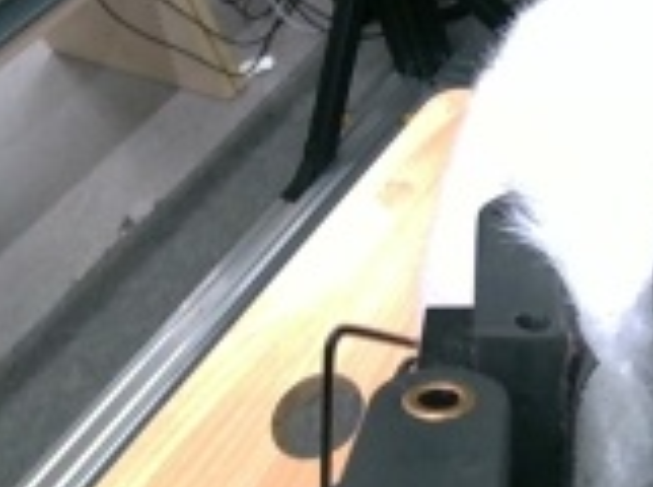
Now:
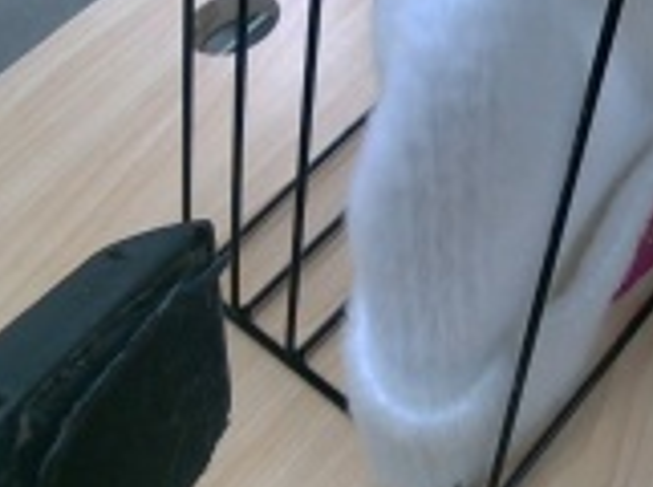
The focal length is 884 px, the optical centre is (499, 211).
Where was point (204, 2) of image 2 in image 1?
[288, 388]
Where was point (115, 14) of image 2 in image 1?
[197, 409]
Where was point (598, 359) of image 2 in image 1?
out of view
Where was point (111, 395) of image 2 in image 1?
on the gripper
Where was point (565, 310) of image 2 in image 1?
out of view
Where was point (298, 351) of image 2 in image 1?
out of view
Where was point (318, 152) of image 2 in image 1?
out of view
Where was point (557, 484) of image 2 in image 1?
out of view
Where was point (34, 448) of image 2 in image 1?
on the gripper
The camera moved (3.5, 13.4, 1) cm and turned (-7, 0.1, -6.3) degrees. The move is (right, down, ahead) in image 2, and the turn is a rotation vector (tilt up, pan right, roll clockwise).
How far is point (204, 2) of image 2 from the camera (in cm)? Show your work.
Same point in image 1: (288, 388)
Lens distortion: small
Corrected for the turn = (288, 388) rotated by (7, -0.1, 6.3) degrees = (278, 254)
Parallax in y = 254 - 2 = 252 px
Pixels from centre = 254 - 211 = 43 px
Depth = (focal length · move down - pixels from centre · move ahead) / parallax = (884 · 13.4 - 43 · 1) / 252 = (11845.6 - 43) / 252 = 11802.6 / 252 = 46.8 cm
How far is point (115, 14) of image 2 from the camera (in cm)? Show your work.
Same point in image 1: (197, 409)
Lens distortion: small
Corrected for the turn = (197, 409) rotated by (7, -0.1, 6.3) degrees = (187, 265)
Parallax in y = 265 - 14 = 251 px
Pixels from centre = 265 - 211 = 54 px
Depth = (focal length · move down - pixels from centre · move ahead) / parallax = (884 · 13.4 - 54 · 1) / 251 = (11845.6 - 54) / 251 = 11791.6 / 251 = 47.0 cm
